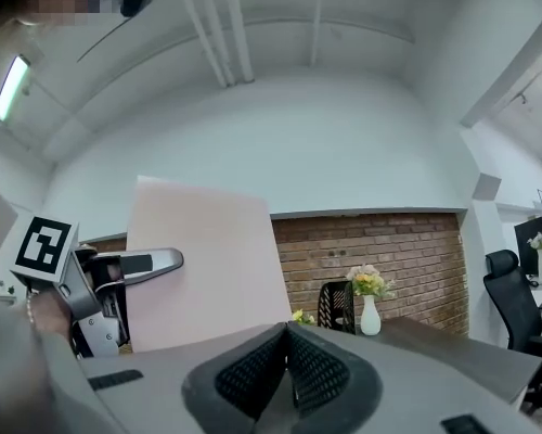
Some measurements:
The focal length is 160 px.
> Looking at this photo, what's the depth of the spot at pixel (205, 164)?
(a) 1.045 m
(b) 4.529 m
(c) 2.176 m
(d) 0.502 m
(a) 1.045 m
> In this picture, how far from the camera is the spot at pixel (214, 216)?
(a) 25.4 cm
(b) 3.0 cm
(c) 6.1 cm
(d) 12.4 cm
(a) 25.4 cm
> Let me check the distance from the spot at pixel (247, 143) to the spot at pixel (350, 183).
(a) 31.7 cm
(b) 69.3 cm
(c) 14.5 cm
(b) 69.3 cm
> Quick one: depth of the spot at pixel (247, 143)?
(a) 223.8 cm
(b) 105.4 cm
(b) 105.4 cm
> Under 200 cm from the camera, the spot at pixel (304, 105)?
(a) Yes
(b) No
(a) Yes
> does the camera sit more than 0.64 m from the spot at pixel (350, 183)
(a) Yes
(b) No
(a) Yes
